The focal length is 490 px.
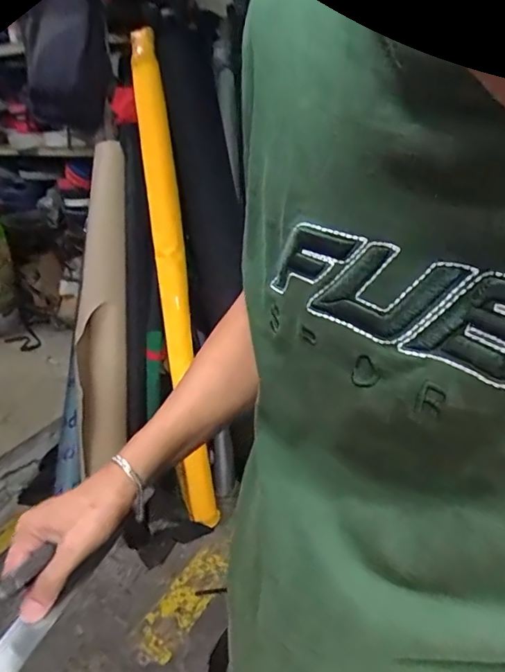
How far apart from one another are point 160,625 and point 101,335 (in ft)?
2.853

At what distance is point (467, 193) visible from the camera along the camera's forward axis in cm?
17.7

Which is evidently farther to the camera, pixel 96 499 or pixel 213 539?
pixel 213 539

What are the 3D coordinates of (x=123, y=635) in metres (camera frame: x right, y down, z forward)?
(-0.359, 0.836, 1.359)

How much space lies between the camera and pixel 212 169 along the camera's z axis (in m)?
1.756

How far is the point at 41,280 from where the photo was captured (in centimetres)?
225.6

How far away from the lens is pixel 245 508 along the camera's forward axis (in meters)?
0.329

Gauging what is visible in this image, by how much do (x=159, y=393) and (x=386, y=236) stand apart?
1.521 meters

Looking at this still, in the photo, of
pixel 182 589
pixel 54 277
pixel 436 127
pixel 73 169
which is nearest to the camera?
pixel 436 127

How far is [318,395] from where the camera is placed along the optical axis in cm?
24.9

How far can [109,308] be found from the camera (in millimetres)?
1591

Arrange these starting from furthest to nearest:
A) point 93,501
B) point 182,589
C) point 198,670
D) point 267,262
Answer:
point 182,589, point 198,670, point 93,501, point 267,262

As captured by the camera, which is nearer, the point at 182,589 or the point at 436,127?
the point at 436,127

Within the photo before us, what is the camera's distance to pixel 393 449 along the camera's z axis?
21.5 centimetres

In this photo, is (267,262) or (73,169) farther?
(73,169)

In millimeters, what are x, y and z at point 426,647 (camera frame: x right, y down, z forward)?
(70, 126, 196)

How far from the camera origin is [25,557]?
407mm

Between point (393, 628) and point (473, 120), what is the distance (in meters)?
0.203

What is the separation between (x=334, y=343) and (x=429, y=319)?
0.048 meters

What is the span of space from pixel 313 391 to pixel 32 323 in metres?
2.328

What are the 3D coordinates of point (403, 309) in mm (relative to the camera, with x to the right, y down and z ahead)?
(62, -11, 201)

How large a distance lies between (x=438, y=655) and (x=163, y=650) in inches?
53.09

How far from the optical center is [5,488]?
1.692 meters
